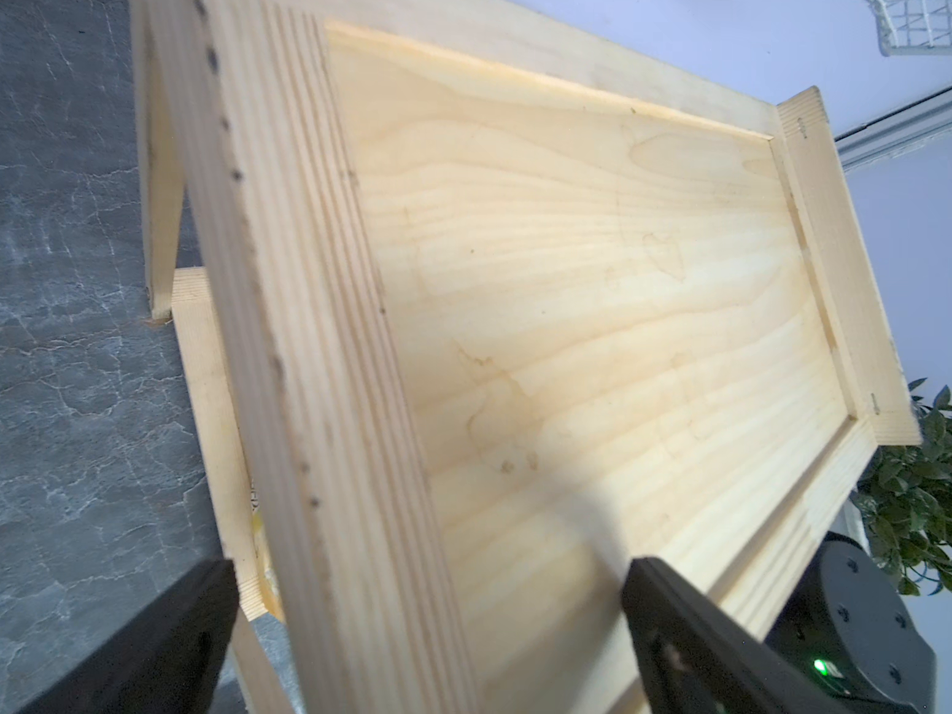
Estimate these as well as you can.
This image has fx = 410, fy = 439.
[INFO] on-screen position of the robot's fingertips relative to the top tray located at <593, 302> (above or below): below
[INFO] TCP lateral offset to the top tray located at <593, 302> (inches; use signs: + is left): -1.8
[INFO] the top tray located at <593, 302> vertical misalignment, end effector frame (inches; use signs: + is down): -1.9
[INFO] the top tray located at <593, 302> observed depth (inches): 4.3
